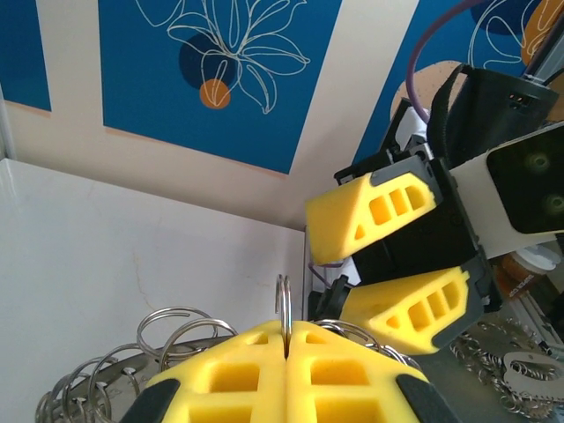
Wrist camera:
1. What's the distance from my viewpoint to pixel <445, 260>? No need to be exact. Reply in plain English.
18 centimeters, roughly.
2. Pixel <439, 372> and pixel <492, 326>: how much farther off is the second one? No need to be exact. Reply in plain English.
About 10 centimeters.
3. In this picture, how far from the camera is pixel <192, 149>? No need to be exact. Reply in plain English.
It's roughly 76 centimeters from the lens.
